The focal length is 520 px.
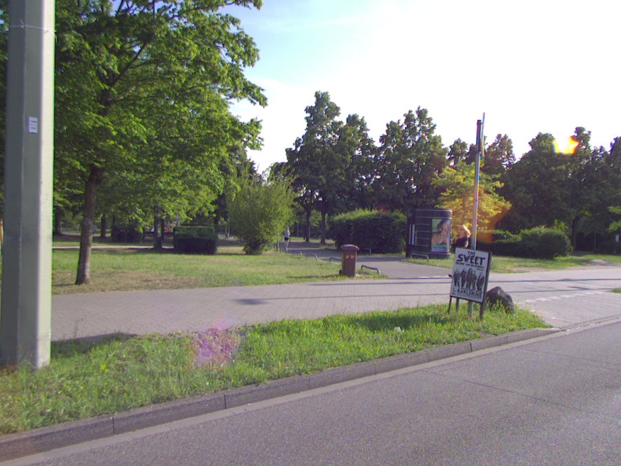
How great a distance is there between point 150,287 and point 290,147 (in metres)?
38.3

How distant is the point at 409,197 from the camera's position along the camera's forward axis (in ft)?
166

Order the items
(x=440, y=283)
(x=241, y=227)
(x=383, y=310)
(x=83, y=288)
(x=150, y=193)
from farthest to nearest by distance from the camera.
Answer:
(x=241, y=227)
(x=440, y=283)
(x=150, y=193)
(x=83, y=288)
(x=383, y=310)

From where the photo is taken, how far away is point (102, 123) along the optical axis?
29.8 ft

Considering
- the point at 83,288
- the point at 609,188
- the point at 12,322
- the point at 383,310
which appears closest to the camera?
the point at 12,322

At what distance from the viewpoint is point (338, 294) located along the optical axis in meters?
10.9

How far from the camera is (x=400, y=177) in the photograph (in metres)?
52.6

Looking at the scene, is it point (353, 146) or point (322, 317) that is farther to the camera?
point (353, 146)

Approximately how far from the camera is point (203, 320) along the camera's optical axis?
7425 mm

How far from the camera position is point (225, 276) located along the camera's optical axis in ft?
44.2

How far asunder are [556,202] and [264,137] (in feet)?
153

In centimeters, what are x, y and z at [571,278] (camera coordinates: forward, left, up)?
(1810, -912, -153)

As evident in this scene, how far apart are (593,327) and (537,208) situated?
56.7 m

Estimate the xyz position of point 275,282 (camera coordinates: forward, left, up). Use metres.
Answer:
(12.70, 0.87, -1.18)

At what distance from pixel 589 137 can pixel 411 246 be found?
37.2 metres

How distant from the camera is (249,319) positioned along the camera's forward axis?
768cm

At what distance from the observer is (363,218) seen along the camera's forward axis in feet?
106

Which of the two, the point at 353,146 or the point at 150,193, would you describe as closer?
the point at 150,193

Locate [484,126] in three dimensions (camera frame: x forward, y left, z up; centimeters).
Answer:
(831, -278, 163)

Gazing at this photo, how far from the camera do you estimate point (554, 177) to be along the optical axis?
58.8 metres

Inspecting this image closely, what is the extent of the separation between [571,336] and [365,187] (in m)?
42.0

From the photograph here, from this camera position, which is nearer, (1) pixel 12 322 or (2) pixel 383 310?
(1) pixel 12 322

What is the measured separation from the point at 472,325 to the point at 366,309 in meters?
1.85
